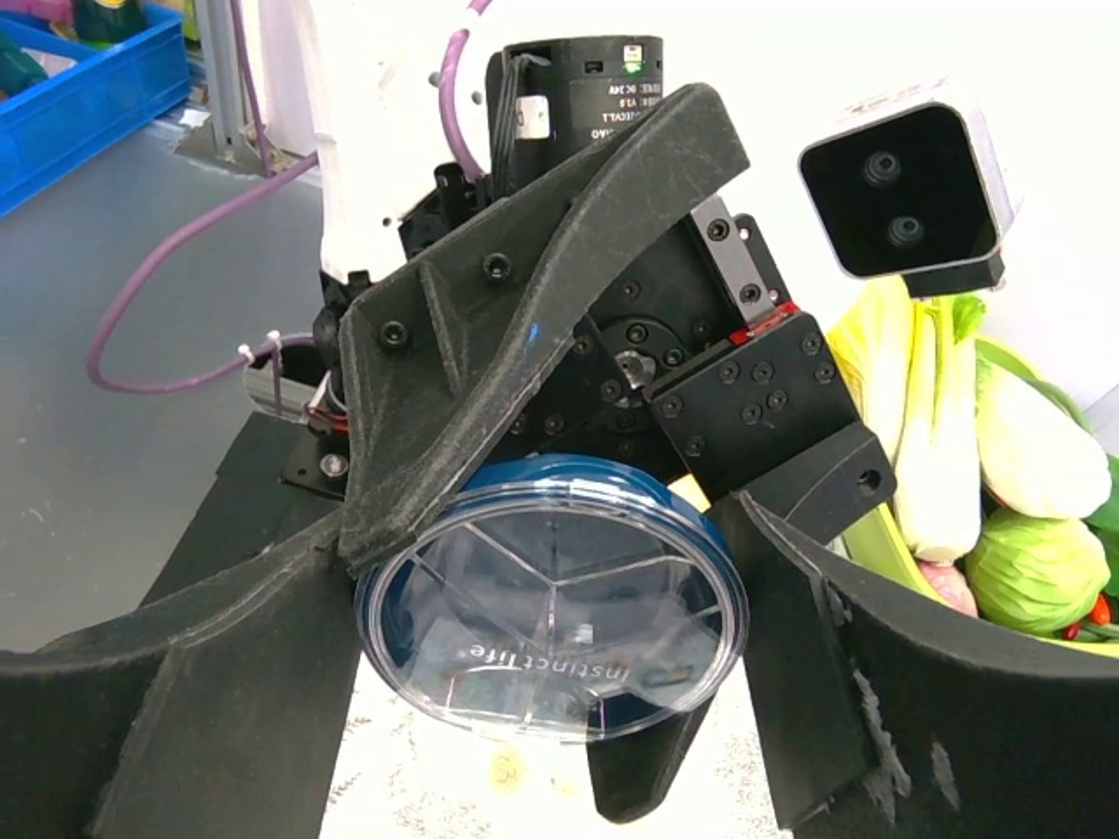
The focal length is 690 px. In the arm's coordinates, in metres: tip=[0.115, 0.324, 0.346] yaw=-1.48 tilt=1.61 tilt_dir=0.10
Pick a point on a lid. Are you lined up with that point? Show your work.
Lid: pixel (569, 603)
Spot straight below the gripper: (408, 838)
Offset right in the picture ≈ 0.001 m
Offset up in the picture ≈ -0.024 m (as if seen from straight overhead; perspective puts the point's pixel above the landing spot)
Picture right, in the arm's axes = (cos(yaw), sin(yaw)) = (cos(-1.48), sin(-1.48)) = (0.091, -0.996)
Picture up, in the arm's axes = (-sin(yaw), cos(yaw)) = (0.996, 0.091)
Move = offset right · picture right + offset up · picture up = 0.001 · (0.091, -0.996) + (-0.024) · (0.996, 0.091) = (-0.024, -0.003) m
New position = tip + move = (0.115, 0.324) + (-0.024, -0.003) = (0.091, 0.321) m
Length of the move = √((-0.024)² + (-0.003)²) = 0.024 m
Lined up (within 0.02 m)? 0.024 ≥ 0.02, so no
